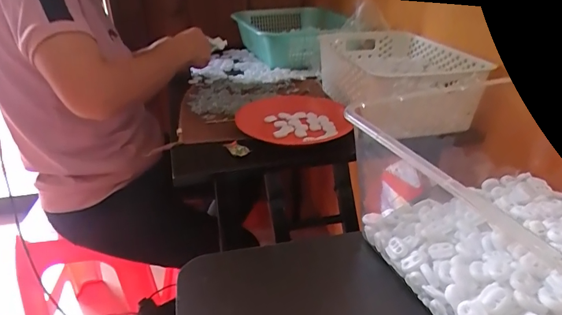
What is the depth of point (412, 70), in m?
0.708
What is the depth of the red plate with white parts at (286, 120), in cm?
67.6
